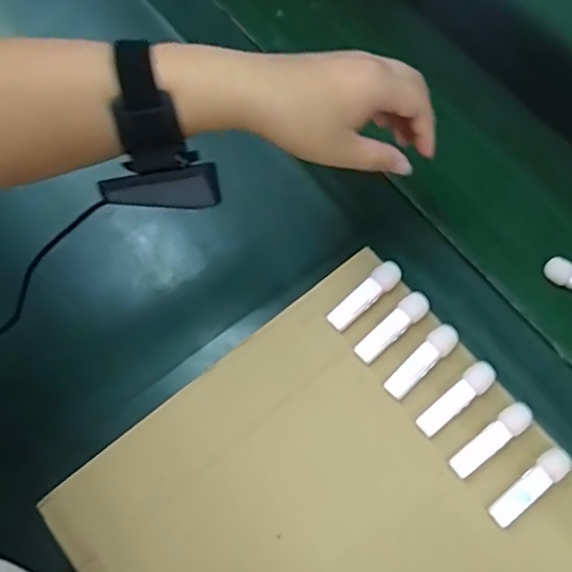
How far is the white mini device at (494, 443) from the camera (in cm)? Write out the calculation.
Opposite edges: (454, 471), (528, 407)
Physical size ≈ 6.8 cm
Size in pixels = √((528 − 454)² + (471 − 407)²) = 98 px
Focal length ≈ 610 px
Distance from the camera = focal length × physical size ÷ size in pixels = 610 × 6.8 ÷ 98 = 42.3 cm
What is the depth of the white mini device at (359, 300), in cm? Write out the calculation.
Opposite edges: (332, 324), (398, 265)
Physical size ≈ 6.7 cm
Size in pixels = √((398 − 332)² + (324 − 265)²) = 89 px
Distance from the camera = focal length × physical size ÷ size in pixels = 610 × 6.7 ÷ 89 = 45.9 cm
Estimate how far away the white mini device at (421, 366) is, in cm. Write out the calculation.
Opposite edges: (389, 393), (453, 328)
Physical size ≈ 6.6 cm
Size in pixels = √((453 − 389)² + (393 − 328)²) = 91 px
Distance from the camera = focal length × physical size ÷ size in pixels = 610 × 6.6 ÷ 91 = 44.2 cm
